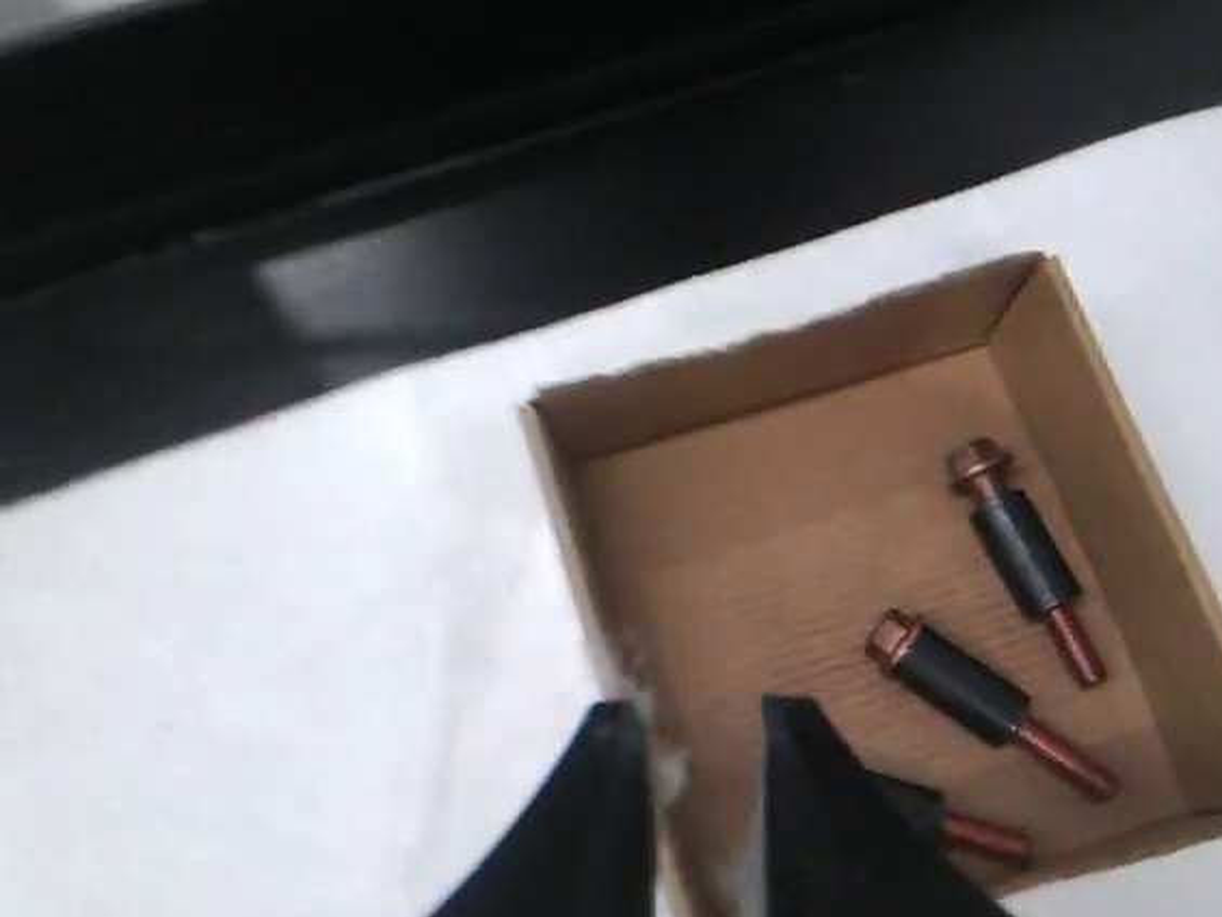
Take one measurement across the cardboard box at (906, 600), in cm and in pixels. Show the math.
Actual size ≈ 16.3 cm
Edges: (816, 325), (1003, 892)
Size in pixels = √((1003 − 816)² + (892 − 325)²) = 597 px
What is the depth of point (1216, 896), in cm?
29.7
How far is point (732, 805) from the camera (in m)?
0.308
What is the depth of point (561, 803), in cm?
9.1
